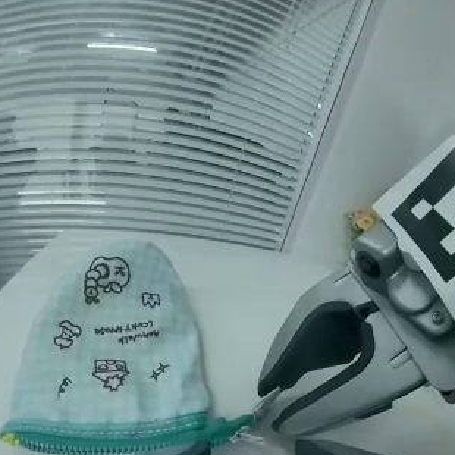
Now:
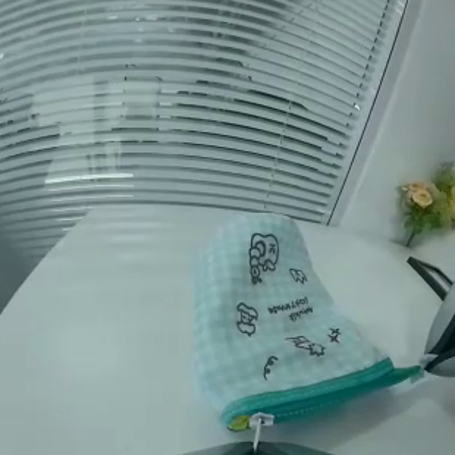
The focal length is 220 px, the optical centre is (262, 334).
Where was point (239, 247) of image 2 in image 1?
moved
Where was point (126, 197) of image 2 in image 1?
[95, 222]
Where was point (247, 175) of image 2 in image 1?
[205, 206]
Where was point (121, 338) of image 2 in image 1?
hidden
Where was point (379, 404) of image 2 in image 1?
hidden
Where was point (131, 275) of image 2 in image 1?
hidden
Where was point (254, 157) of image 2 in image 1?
[212, 190]
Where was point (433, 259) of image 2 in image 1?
hidden
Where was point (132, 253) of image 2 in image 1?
hidden
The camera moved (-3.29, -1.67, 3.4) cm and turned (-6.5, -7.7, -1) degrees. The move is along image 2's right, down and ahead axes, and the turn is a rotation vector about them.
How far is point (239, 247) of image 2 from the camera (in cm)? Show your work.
Same point in image 1: it moved, so can't triangulate
Depth by eye: about 16.6 cm
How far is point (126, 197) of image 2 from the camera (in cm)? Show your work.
Same point in image 1: (95, 222)
Lens distortion: too large to triangulate
Depth by eye: about 36.7 cm
